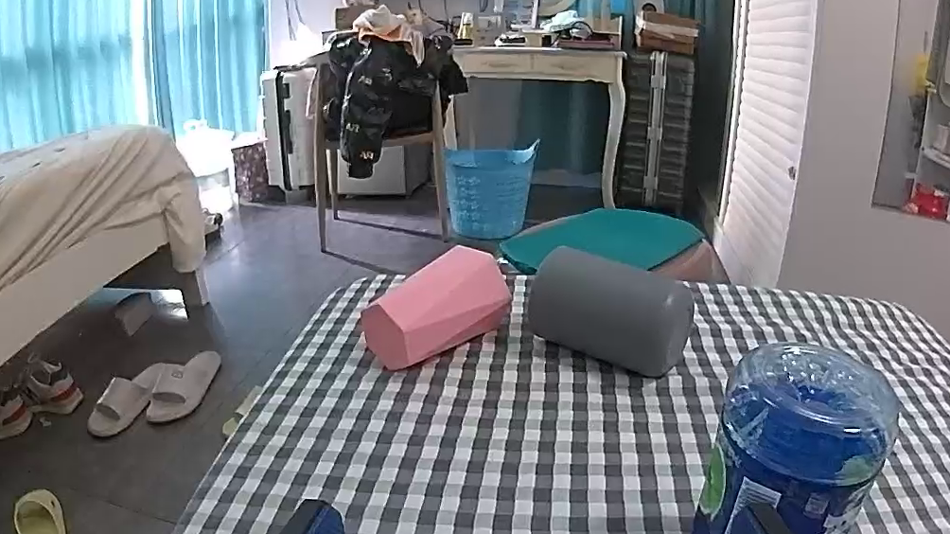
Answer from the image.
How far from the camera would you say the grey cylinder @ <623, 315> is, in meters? 0.387 m
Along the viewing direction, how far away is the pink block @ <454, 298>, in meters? 0.405 m
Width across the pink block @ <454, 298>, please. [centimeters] 5.8 cm
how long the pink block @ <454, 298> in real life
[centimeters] 10.9 cm
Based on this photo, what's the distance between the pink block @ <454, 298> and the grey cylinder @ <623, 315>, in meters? 0.117 m
